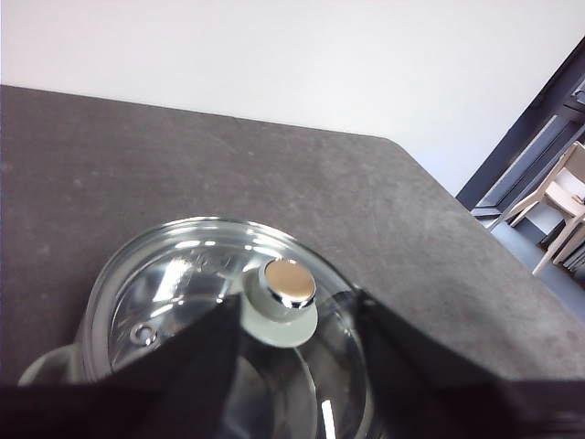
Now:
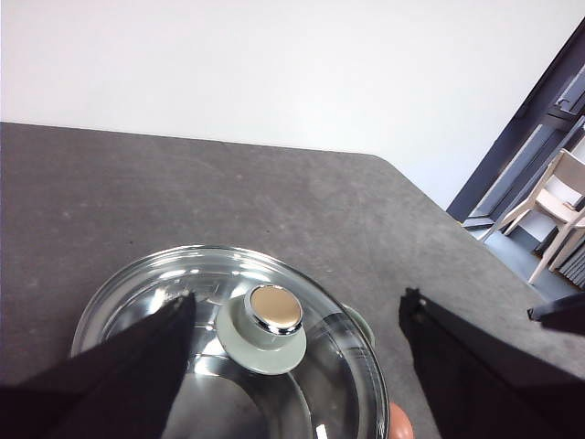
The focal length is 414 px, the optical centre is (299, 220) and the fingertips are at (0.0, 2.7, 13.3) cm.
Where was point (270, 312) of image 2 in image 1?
[284, 285]
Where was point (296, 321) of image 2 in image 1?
[309, 296]
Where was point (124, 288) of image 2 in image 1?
[139, 255]
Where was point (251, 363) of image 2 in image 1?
[263, 335]
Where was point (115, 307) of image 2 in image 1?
[129, 274]
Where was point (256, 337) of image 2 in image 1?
[269, 310]
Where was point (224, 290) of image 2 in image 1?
[235, 264]
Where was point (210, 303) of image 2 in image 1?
[221, 277]
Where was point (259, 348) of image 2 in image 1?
[271, 321]
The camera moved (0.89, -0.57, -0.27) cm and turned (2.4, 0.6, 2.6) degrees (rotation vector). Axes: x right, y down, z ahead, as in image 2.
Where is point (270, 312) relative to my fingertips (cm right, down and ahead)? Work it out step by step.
In image 1: (284, 285)
Lens distortion: small
With the camera's turn undone = (284, 285) rotated by (-2.4, -0.6, -2.6) degrees = (283, 304)
Shift in x = 283 − 270 = 13 px
Pixels from centre = 283 − 299 = -16 px
Depth = (focal length × move right − pixels from centre × move ahead) ÷ shift = (414 × 0.89 − (-16) × (-0.27)) ÷ 13 = (368.46 − 4.32) ÷ 13 = 364.14 ÷ 13 = 28.0 cm
Right of the camera = (x − centre x) × depth ÷ focal length = (270 − 299) × 28.0 ÷ 414 = -2.0 cm
Down from the camera = (y − centre y) × depth ÷ focal length = (312 − 220) × 28.0 ÷ 414 = 6.2 cm
Offset = (right, down, depth) − fingertips = (-2.0, 6.2, 28.0) − (0.0, 2.7, 13.3) = (-2.0, 3.5, 14.7) cm
If I closed now, would that point be between the fingertips? no
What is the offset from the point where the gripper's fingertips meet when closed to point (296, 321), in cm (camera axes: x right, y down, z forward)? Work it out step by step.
In image 1: (309, 296)
Lens distortion: small
With the camera's turn undone = (309, 296) rotated by (-2.4, -0.6, -2.6) degrees = (309, 314)
Shift in x = 309 − 296 = 13 px
Pixels from centre = 309 − 299 = 10 px
Depth = (focal length × move right − pixels from centre × move ahead) ÷ shift = (414 × 0.89 − 10 × (-0.27)) ÷ 13 = (368.46 − (-2.7)) ÷ 13 = 371.16 ÷ 13 = 28.6 cm
Right of the camera = (x − centre x) × depth ÷ focal length = (296 − 299) × 28.6 ÷ 414 = -0.2 cm
Down from the camera = (y − centre y) × depth ÷ focal length = (321 − 220) × 28.6 ÷ 414 = 7.0 cm
Offset = (right, down, depth) − fingertips = (-0.2, 7.0, 28.6) − (0.0, 2.7, 13.3) = (-0.2, 4.3, 15.3) cm
If I closed now, would that point be between the fingertips? no
